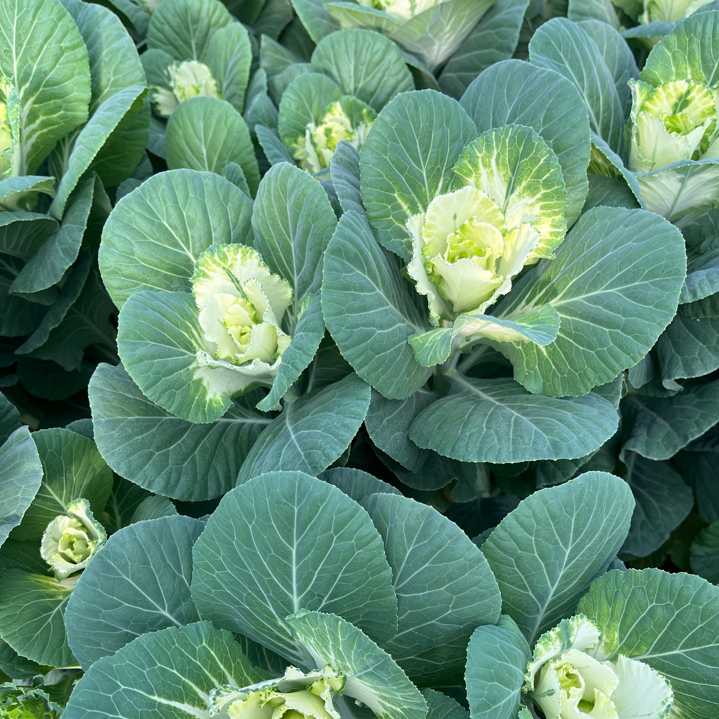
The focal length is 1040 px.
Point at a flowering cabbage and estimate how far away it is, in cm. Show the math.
Location: (72, 539)
Edges: (55, 576), (89, 503)
Apparent size = sqrt((89 - 55)^2 + (576 - 503)^2) = 81 px
Physical size: about 4.6 cm
Depth = focal length * physical size / apparent size = 1040 * 4.6 / 81 = 59.1 cm
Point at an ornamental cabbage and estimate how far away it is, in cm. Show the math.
Location: (241, 309)
Edges: (223, 244), (258, 374)
Apparent size = sqrt((258 - 223)^2 + (374 - 244)^2) = 135 px
Physical size: about 7.4 cm
Depth = focal length * physical size / apparent size = 1040 * 7.4 / 135 = 57.0 cm
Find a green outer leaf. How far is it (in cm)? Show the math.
Location: (291, 562)
Edges: (195, 546), (390, 578)
Apparent size = sqrt((390 - 195)^2 + (578 - 546)^2) = 198 px
Physical size: about 9.3 cm
Depth = focal length * physical size / apparent size = 1040 * 9.3 / 198 = 48.8 cm
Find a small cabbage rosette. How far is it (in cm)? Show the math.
Location: (486, 235)
Edges: (428, 364), (531, 129)
Apparent size = sqrt((531 - 428)^2 + (364 - 129)^2) = 257 px
Physical size: about 14.0 cm
Depth = focal length * physical size / apparent size = 1040 * 14.0 / 257 = 56.7 cm
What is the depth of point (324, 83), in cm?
71.3
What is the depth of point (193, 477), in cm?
58.8
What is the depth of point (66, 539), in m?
0.594
